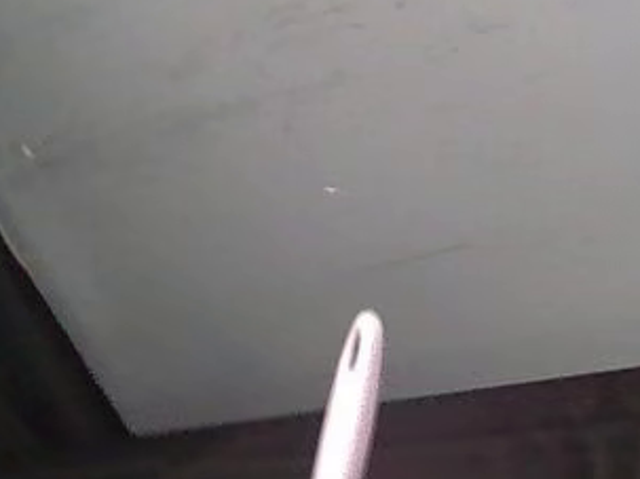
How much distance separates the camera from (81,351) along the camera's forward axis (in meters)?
1.03

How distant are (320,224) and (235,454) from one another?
1.137 feet

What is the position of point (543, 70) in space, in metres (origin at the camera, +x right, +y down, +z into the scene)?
(0.183, -0.138, 0.677)

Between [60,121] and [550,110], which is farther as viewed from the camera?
[60,121]

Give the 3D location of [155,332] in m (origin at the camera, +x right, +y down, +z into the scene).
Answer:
(-0.191, 0.108, 0.969)

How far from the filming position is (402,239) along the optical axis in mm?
798

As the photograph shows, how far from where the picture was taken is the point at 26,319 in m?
0.96

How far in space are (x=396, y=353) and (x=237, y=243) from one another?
0.20m

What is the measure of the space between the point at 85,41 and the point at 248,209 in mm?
228

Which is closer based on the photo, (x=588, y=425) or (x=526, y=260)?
(x=588, y=425)

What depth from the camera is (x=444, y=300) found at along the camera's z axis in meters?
0.82

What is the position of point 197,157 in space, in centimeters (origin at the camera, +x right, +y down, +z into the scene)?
(-12.2, -8.2, 83.1)

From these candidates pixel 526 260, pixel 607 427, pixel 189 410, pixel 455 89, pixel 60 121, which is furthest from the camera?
pixel 189 410

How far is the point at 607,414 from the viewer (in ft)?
1.32

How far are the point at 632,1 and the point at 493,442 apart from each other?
0.38 metres

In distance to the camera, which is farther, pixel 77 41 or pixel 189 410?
pixel 189 410

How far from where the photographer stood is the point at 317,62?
0.74 m

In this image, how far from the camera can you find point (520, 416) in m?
0.43

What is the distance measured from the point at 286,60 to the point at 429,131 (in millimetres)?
144

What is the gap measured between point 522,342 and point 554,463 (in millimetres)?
428

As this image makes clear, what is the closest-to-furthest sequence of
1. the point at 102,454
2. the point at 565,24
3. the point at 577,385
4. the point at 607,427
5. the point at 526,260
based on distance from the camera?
1. the point at 607,427
2. the point at 577,385
3. the point at 102,454
4. the point at 565,24
5. the point at 526,260

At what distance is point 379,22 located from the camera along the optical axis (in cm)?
70.2

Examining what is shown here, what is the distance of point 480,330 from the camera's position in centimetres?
81.8
